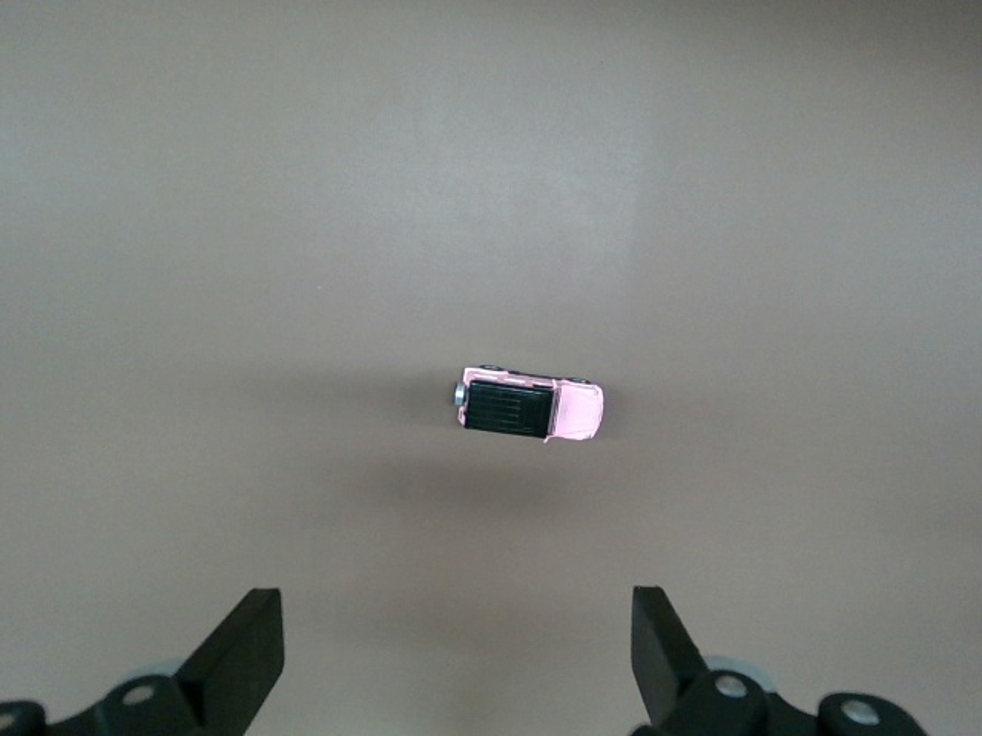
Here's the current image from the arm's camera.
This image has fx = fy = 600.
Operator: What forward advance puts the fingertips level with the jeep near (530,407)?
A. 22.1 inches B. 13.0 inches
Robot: B
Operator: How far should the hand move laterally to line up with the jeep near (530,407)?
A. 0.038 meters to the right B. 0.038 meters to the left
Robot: A
